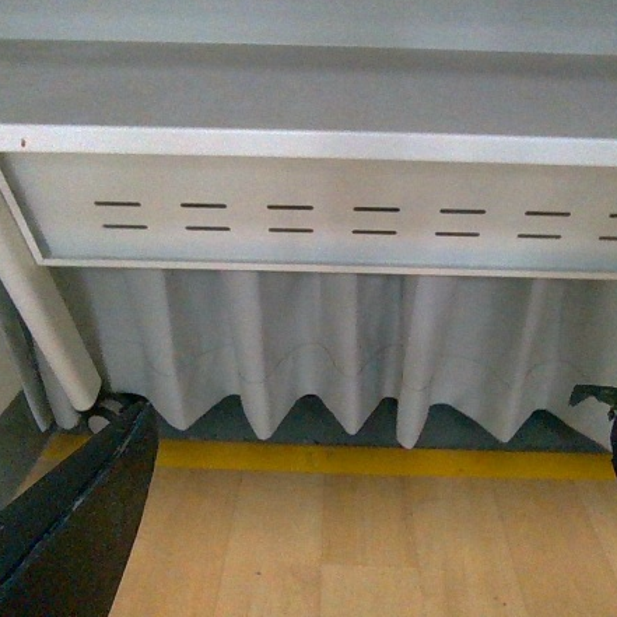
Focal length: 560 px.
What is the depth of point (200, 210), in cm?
58.7
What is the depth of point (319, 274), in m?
0.715
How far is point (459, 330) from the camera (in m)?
0.773
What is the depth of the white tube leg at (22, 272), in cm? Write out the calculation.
Physical size ≈ 3.9 cm
Endpoints: (4, 283), (37, 265)
Size in pixels = sqrt((37 - 4)^2 + (283 - 265)^2) = 38 px
Depth = focal length * physical size / size in pixels = 560 * 3.9 / 38 = 57.5 cm
